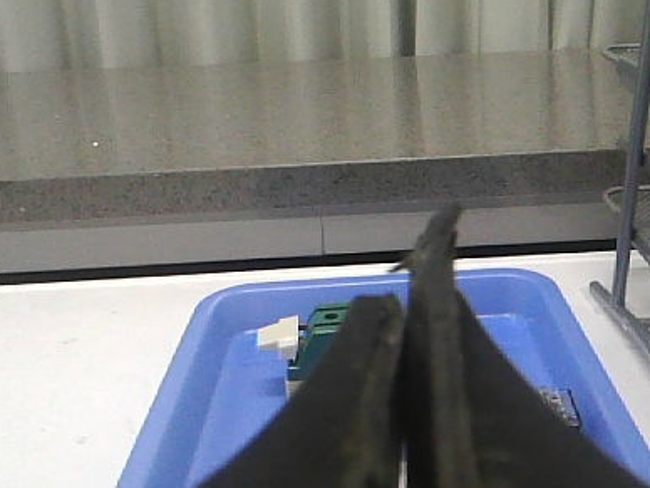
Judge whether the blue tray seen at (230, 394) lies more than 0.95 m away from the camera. no
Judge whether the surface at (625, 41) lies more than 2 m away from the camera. no
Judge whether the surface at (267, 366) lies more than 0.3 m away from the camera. yes
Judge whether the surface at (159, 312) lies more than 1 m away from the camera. no
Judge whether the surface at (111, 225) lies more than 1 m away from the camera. no
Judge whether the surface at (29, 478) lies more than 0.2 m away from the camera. yes
